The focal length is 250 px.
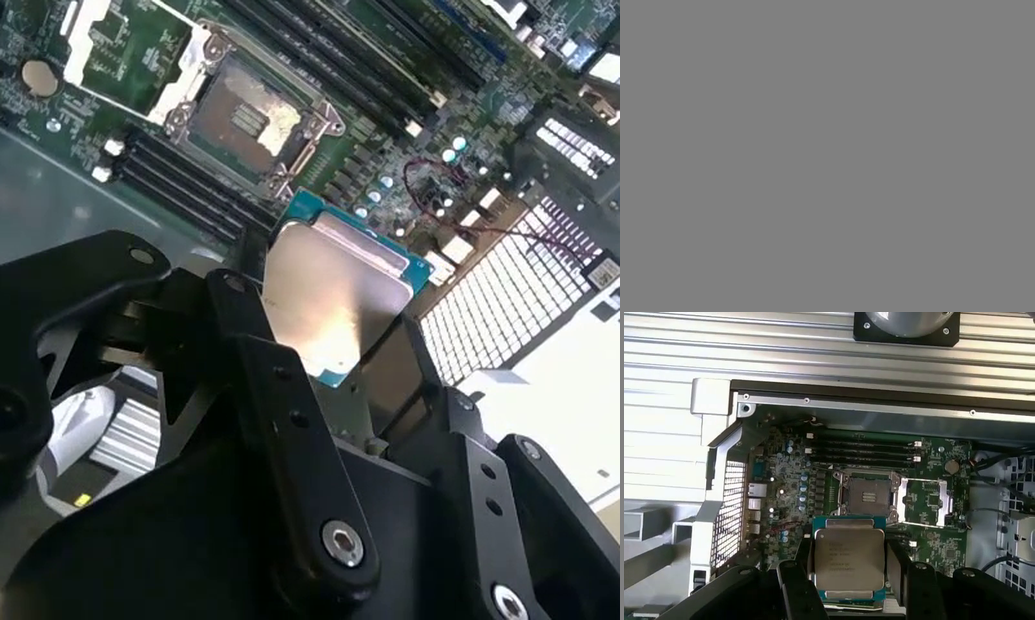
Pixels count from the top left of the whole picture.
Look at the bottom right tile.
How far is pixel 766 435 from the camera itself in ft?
1.015

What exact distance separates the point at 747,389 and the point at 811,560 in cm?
14.4

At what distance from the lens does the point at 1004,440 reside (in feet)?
1.165

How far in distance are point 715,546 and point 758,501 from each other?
0.364ft

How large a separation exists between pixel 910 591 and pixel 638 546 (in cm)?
42.3

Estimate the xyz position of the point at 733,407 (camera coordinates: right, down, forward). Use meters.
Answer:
(-0.080, -0.051, 0.209)

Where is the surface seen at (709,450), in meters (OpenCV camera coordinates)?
(-0.106, -0.016, 0.222)

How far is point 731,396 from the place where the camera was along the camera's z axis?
0.682ft

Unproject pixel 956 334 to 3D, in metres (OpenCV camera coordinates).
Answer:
(0.187, -0.200, 0.373)

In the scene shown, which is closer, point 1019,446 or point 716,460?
point 716,460

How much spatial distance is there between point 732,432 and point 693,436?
19.9cm

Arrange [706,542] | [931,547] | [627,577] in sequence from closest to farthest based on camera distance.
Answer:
[706,542] < [627,577] < [931,547]

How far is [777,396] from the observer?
0.208m

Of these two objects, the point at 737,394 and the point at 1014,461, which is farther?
the point at 1014,461

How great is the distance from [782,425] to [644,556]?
24.4 centimetres

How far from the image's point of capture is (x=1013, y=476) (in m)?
0.358

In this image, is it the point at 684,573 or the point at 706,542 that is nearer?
the point at 706,542

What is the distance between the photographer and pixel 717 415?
20.9 cm

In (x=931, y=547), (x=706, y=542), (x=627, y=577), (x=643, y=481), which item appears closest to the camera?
(x=706, y=542)

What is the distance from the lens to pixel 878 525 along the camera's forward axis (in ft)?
0.534

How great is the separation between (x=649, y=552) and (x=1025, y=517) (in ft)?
1.512

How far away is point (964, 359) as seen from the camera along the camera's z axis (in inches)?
14.93

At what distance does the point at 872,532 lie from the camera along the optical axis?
0.156 metres
